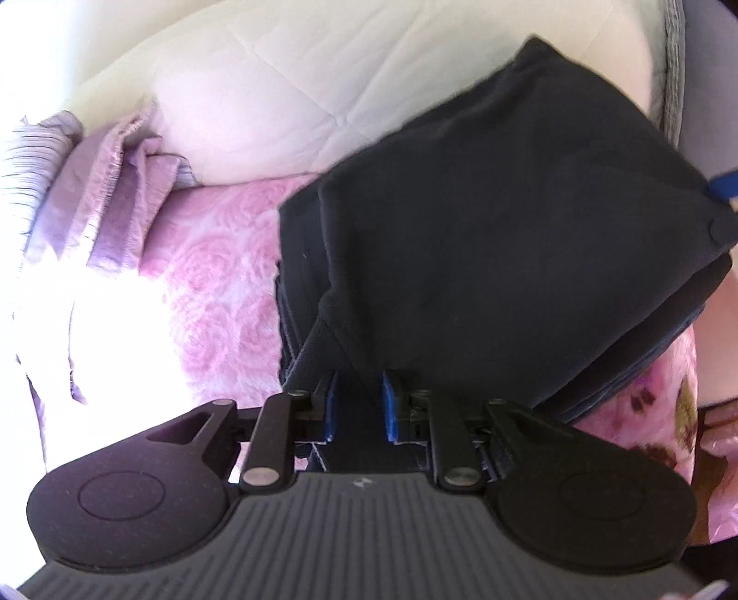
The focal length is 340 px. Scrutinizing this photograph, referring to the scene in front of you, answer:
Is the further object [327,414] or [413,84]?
[413,84]

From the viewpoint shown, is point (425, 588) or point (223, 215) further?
point (223, 215)

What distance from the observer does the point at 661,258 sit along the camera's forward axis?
117mm

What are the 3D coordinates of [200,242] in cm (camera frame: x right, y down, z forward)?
(-24.6, -9.4, 45.9)

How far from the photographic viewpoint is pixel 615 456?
58 millimetres

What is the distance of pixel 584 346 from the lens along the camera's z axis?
0.129 meters

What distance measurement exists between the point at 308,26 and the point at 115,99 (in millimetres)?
380

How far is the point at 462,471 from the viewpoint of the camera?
0.210 feet

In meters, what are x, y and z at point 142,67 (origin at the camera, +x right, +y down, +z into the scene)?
(-0.352, -0.374, 0.351)

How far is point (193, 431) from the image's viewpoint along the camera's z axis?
0.267 ft

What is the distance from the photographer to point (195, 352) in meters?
0.374

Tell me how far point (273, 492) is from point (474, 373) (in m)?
0.104

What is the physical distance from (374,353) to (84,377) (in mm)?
521

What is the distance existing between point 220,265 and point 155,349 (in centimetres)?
14.4

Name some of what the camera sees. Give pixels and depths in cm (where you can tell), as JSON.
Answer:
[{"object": "folded black garment", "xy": [498, 240]}, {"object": "pink rose-patterned bedspread", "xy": [221, 276], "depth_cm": 41.3}]

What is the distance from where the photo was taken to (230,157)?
1.498 feet

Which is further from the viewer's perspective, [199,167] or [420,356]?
[199,167]

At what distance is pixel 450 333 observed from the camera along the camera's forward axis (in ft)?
0.485
